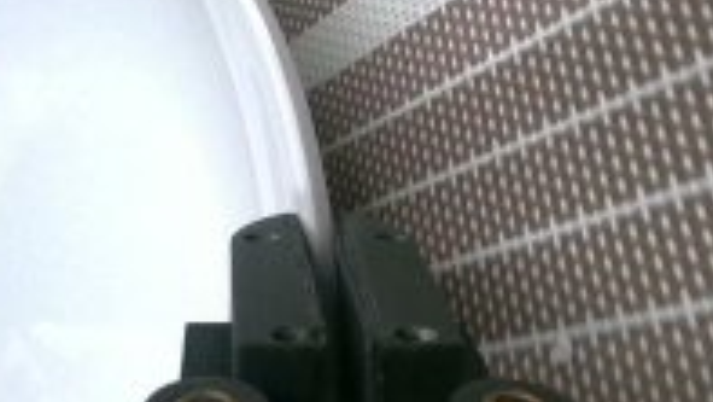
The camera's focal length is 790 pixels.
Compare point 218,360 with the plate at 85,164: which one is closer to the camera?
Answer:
point 218,360
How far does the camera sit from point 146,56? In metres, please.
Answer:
0.172
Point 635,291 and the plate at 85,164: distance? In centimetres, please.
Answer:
14.0
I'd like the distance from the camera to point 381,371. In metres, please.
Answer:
0.073
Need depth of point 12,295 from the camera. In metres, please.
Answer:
0.209
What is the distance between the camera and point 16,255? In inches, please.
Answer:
8.3
